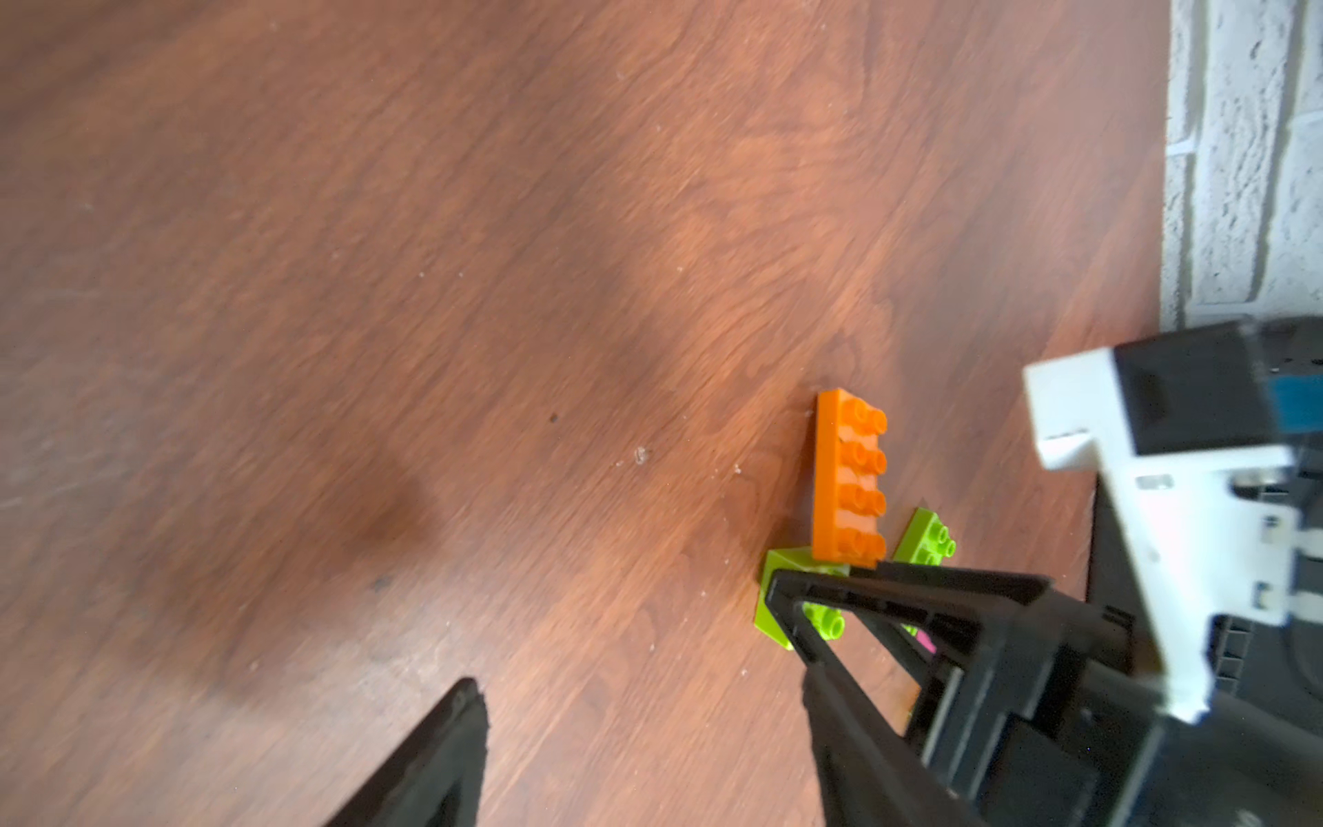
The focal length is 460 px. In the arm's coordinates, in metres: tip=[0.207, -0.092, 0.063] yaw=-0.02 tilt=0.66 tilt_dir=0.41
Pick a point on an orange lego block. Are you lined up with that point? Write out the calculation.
Orange lego block: pixel (847, 463)
Where the gripper would land if lowered vertically: (545, 572)
Gap right in the image ≈ 0.124 m
Gap up in the image ≈ 0.014 m
Image right, in the arm's axes = (cos(yaw), sin(yaw)) = (cos(-0.02), sin(-0.02)) = (1.000, -0.020)
Image up, in the arm's axes = (-sin(yaw), cos(yaw)) = (0.020, 1.000)
Move = gap right × image right + gap up × image up = 0.124 × (1.000, -0.020) + 0.014 × (0.020, 1.000) = (0.124, 0.012) m
Goal = tip + move = (0.207, -0.092) + (0.124, 0.012) = (0.331, -0.080) m
Length of the move = √(0.124² + 0.012²) = 0.125 m
Lined up (within 0.02 m)? 0.125 ≥ 0.02, so no
